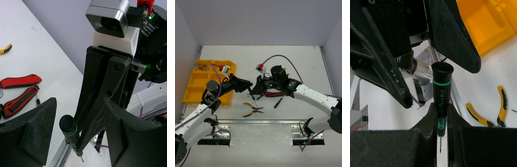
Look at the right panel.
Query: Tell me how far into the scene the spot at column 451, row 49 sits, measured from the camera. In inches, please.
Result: The spot at column 451, row 49 sits about 4.9 inches away.
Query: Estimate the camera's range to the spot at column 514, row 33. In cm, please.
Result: I'd say 30.5 centimetres.
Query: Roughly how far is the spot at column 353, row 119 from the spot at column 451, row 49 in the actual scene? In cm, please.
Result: I'd say 128.6 centimetres.
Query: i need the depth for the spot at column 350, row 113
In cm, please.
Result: About 116.5 centimetres.
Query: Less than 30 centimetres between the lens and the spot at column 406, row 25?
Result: Yes.
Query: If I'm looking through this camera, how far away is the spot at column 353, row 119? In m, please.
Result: It's 1.168 metres away.
